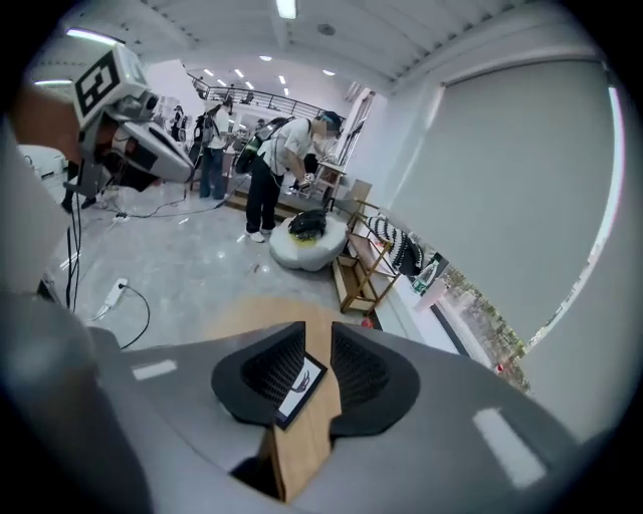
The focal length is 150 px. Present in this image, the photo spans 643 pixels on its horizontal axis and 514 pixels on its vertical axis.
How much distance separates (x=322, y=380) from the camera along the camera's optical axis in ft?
1.146

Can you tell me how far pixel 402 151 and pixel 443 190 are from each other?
75.1cm

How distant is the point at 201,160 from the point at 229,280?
2105 millimetres

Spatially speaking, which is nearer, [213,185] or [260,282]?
[260,282]

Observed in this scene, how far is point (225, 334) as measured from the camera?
367mm

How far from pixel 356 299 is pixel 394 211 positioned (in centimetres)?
115.3

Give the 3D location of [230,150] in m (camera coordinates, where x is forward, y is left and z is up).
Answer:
(2.151, 1.600, 1.808)

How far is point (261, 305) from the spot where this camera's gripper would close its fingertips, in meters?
0.465

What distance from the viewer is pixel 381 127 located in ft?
6.499

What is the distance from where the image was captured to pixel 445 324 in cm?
83.1

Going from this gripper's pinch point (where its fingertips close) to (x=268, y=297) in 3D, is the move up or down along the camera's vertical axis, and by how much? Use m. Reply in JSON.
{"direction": "down", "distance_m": 0.120}

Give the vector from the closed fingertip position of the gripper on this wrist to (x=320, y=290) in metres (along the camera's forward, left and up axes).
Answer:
(1.265, -0.007, -0.304)

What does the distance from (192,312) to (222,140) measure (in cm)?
229.7

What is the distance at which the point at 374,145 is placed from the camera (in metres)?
2.125

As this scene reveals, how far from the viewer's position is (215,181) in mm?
2012

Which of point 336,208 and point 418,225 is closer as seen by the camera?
point 418,225

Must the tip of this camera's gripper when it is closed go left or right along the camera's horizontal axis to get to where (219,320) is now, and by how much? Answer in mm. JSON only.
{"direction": "left", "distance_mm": 305}

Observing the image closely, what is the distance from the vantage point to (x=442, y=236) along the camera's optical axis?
974mm

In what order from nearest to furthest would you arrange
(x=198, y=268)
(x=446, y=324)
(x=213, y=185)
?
1. (x=446, y=324)
2. (x=198, y=268)
3. (x=213, y=185)

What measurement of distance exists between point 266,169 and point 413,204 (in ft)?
5.003

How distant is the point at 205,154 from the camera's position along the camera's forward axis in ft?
5.643

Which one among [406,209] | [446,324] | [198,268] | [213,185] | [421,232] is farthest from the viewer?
[213,185]

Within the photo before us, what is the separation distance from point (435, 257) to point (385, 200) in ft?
3.207

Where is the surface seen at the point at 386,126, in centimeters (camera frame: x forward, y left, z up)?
(182.6, -100.1, 191.9)

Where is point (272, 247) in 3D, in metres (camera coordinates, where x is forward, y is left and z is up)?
(1.507, 0.492, 0.047)

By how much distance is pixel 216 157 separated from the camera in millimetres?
1792
